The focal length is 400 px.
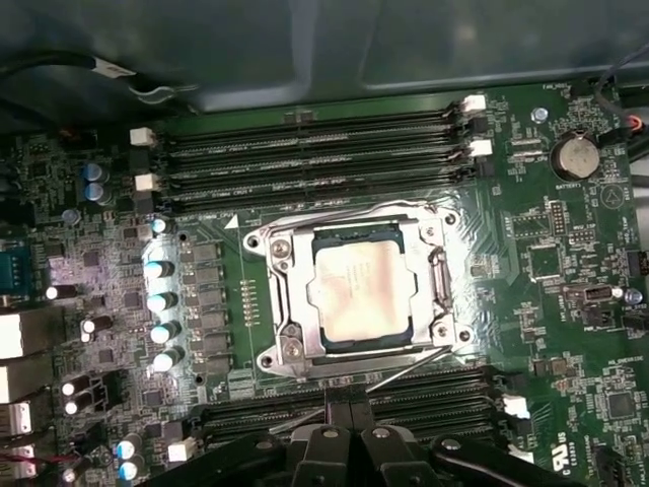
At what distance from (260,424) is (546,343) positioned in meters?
0.142

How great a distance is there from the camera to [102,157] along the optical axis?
186mm

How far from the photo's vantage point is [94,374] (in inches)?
7.05

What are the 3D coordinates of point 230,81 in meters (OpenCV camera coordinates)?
(-0.039, -0.070, 0.170)

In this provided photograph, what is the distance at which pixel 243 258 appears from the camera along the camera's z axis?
18.8 cm

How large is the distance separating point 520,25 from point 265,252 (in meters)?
0.137

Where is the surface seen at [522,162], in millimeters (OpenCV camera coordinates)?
(99, -42, 197)

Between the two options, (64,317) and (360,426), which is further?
(64,317)

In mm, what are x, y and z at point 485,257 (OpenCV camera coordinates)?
(79, 5, 194)

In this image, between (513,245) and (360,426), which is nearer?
(360,426)

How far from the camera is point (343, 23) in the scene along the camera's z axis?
135 mm

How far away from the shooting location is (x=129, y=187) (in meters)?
0.186

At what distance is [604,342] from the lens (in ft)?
0.643

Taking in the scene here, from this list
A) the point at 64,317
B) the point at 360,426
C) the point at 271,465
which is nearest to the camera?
the point at 271,465

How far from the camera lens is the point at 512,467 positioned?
0.316ft

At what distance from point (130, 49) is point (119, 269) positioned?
9.5 centimetres

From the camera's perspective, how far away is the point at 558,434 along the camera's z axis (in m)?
0.193

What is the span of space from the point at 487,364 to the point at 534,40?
0.143m

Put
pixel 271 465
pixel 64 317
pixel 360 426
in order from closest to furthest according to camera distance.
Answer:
pixel 271 465, pixel 360 426, pixel 64 317

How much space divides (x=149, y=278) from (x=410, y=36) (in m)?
0.149

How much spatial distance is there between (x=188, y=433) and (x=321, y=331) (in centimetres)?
7.1

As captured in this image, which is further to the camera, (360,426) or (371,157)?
(371,157)

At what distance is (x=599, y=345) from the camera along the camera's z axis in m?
0.196
